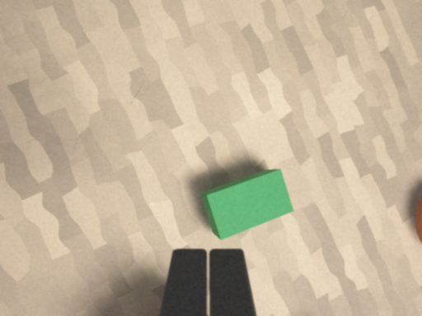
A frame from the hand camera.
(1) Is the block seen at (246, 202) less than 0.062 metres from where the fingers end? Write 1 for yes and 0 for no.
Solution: 0
